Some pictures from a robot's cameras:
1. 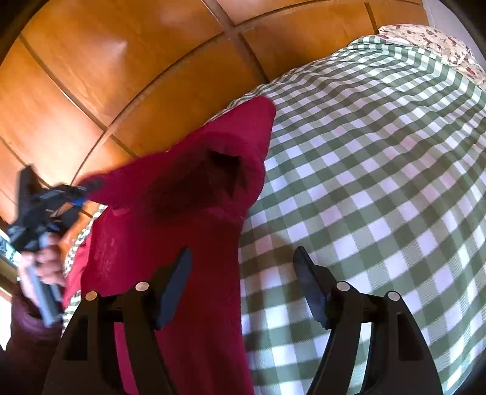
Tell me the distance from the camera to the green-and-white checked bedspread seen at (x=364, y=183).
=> 12.8 cm
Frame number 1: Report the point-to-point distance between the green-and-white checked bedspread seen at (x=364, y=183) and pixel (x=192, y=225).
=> 16.4 cm
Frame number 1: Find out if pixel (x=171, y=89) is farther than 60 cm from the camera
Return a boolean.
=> False
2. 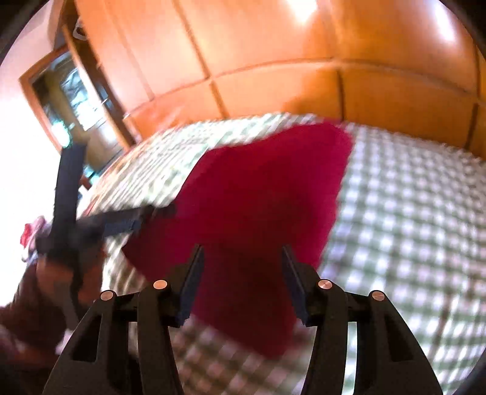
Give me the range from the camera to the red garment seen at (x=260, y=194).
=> 22.8 cm
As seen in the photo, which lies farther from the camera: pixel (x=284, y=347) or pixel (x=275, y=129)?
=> Pixel (x=275, y=129)
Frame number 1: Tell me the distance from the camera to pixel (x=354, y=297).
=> 6.5 cm
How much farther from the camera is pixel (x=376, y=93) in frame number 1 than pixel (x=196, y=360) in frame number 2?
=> 3.1 cm
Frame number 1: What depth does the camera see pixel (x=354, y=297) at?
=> 6.4 cm
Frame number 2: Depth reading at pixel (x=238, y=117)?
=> 54.9 cm
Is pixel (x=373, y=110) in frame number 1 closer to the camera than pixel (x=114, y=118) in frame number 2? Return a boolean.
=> True
